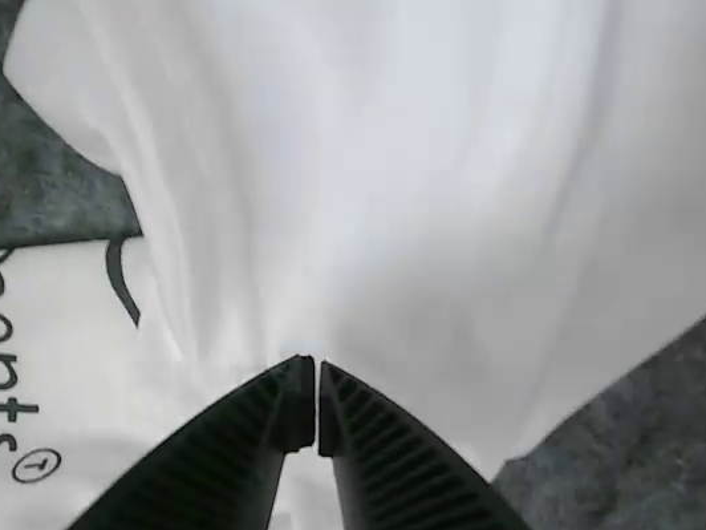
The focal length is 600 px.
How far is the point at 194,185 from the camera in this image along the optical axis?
5.73 inches

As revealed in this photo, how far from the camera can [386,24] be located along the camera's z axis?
0.140 meters

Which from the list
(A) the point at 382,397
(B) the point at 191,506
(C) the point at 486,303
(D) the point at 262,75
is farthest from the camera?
(C) the point at 486,303

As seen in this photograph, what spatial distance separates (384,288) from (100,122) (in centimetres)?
8.0

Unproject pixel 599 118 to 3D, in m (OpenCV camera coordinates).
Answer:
(0.061, -0.036, 0.148)

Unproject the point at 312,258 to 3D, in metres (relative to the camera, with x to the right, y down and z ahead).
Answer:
(-0.010, -0.002, 0.151)

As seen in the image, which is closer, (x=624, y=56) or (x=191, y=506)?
(x=191, y=506)

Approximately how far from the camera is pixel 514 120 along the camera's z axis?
148 mm

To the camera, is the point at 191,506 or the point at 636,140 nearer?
the point at 191,506

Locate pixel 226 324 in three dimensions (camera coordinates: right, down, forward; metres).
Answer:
(-0.033, 0.015, 0.155)

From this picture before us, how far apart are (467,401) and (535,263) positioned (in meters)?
0.044

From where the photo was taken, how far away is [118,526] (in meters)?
0.081

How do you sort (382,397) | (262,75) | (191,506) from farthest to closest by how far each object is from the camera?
1. (262,75)
2. (382,397)
3. (191,506)

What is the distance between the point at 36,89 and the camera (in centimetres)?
14.2

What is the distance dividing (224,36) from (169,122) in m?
0.024

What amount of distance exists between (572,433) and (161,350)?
0.123 m

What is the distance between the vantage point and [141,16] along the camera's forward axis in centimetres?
13.7

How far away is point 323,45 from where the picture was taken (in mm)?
141

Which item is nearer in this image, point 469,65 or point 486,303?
point 469,65

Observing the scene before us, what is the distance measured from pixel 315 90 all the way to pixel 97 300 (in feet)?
0.263

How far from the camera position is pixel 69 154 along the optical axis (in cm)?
14.8

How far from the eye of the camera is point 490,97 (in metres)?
0.146
